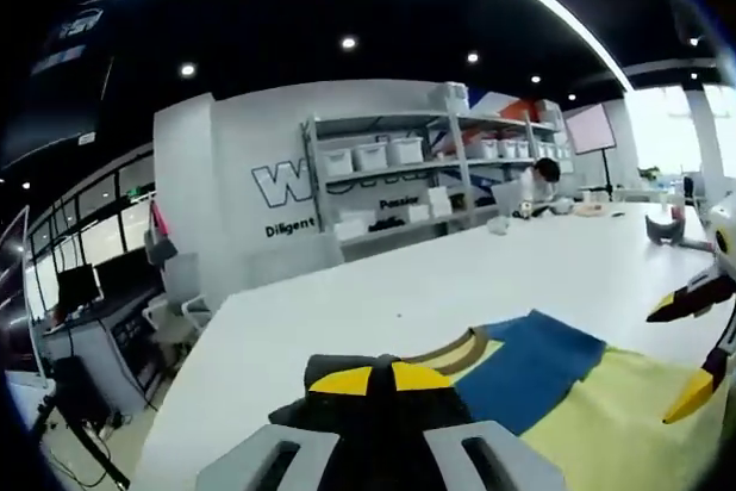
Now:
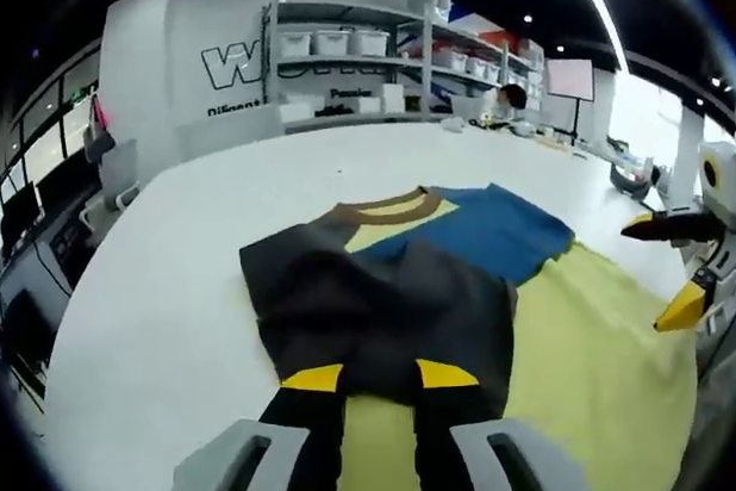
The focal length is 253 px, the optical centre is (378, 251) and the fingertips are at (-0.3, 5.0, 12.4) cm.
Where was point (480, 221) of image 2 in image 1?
[522, 354]
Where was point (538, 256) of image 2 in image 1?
[569, 379]
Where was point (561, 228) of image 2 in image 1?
[593, 343]
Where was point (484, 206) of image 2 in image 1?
[525, 337]
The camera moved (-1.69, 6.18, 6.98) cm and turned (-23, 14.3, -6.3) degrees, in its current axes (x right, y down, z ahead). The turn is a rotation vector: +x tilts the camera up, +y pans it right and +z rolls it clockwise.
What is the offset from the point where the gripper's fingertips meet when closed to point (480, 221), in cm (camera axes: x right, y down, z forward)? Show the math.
In image 1: (522, 354)
Lens distortion: too large to triangulate
Depth by eye ≈ 26.7 cm
Right of the camera ≈ 11.5 cm
Down from the camera ≈ -3.5 cm
Offset = (right, down, depth) - fingertips = (11.5, -3.5, 26.7) - (-0.3, 5.0, 12.4) = (11.8, -8.5, 14.3) cm
Would the fingertips close on that exact spot? no
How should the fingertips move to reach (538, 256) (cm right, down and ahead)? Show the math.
In image 1: (569, 379)
Lens distortion: too large to triangulate
Depth by eye ≈ 20.8 cm
Right of the camera ≈ 15.4 cm
Down from the camera ≈ 0.5 cm
Offset = (right, down, depth) - fingertips = (15.4, 0.5, 20.8) - (-0.3, 5.0, 12.4) = (15.7, -4.5, 8.4) cm
Would the fingertips close on that exact spot? no
